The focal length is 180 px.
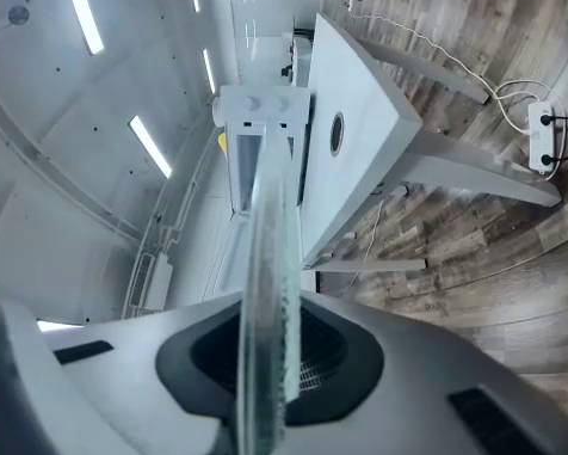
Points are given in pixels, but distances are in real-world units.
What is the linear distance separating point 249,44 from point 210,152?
2810mm

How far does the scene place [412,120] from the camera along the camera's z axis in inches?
3.88

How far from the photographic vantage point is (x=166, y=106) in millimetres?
2936

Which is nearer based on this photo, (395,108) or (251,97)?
(395,108)

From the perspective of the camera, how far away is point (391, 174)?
19.1cm

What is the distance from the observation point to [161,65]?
7.718ft

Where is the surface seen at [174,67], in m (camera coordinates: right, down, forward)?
(-2.472, -3.577, 2.728)

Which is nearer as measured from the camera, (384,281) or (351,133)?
(351,133)

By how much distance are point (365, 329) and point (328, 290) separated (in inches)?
107.99

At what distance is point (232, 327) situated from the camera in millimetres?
77

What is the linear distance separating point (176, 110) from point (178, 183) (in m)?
1.786

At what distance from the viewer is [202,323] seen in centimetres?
7.0

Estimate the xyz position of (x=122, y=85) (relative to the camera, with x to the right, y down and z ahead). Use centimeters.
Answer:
(-264.6, -225.0, 174.2)

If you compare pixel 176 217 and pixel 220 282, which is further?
pixel 176 217

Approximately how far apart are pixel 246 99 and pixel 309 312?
0.479 meters

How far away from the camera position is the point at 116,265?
2271mm

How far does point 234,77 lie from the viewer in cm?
375.7

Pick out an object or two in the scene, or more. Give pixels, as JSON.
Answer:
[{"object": "turntable plate", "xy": [270, 239]}]
